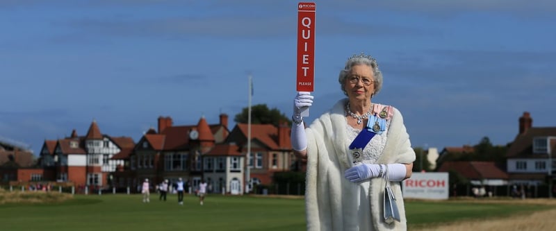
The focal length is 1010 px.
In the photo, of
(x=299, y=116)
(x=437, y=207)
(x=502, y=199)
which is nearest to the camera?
(x=299, y=116)

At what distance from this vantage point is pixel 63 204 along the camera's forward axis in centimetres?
5722

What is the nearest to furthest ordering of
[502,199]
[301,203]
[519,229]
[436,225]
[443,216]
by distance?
[519,229] < [436,225] < [443,216] < [301,203] < [502,199]

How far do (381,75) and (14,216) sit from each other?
32.7 meters

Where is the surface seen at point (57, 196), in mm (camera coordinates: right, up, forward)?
(-13698, -5048, 62406)

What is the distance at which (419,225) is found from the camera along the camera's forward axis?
28.5m

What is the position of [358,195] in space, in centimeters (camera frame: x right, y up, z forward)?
(62, -61, 773)

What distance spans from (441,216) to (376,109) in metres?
27.9

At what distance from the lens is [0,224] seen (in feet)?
104

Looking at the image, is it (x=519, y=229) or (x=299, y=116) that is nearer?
(x=299, y=116)

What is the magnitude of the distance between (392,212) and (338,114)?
2.87ft

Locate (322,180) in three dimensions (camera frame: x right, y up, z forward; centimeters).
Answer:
(34, -50, 777)

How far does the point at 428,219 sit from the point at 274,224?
501cm

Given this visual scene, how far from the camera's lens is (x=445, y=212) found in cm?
4050

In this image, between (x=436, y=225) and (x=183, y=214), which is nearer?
(x=436, y=225)

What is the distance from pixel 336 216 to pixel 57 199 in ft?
181

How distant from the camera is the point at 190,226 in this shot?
99.9ft

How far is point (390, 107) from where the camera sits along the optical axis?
26.2 feet

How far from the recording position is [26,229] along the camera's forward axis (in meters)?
28.5

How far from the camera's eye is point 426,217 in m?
34.3

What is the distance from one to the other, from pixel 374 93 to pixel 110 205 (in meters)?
47.7

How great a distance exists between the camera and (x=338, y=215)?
774 cm

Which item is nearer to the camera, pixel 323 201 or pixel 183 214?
pixel 323 201
